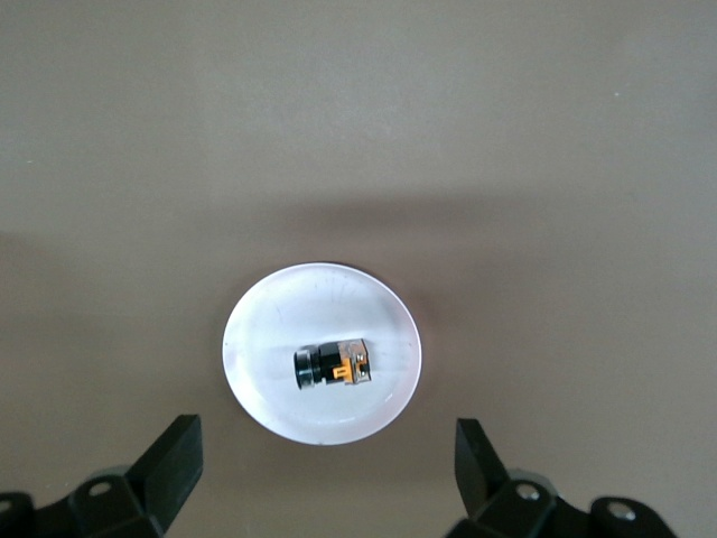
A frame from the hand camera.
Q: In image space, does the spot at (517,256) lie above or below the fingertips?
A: above
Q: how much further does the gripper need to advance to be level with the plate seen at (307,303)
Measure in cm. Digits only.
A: 24.4
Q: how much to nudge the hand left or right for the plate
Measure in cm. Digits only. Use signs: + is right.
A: -3.7
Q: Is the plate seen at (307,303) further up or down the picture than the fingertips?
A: up
